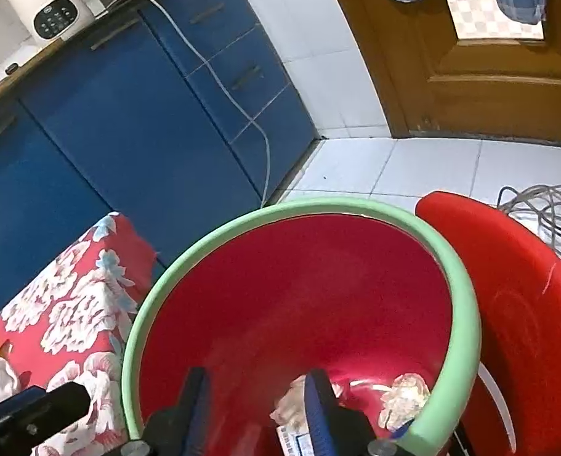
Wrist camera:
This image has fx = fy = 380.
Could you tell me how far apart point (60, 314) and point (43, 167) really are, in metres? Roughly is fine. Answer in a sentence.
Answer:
Measured point to point, point (60, 314) and point (43, 167) are 0.49 m apart.
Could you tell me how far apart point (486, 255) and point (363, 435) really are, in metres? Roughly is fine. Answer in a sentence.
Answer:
Measured point to point, point (486, 255) and point (363, 435) are 0.25 m apart.
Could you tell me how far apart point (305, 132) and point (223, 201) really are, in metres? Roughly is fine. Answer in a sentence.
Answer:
Measured point to point, point (305, 132) and point (223, 201) are 0.46 m apart.
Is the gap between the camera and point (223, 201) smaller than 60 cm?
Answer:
no
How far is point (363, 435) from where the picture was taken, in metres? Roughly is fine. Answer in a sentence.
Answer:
Seen from the camera, point (363, 435) lies at a depth of 0.08 m.
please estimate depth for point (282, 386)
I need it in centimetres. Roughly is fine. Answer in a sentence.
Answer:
Measured from the camera, point (282, 386) is 41 cm away.
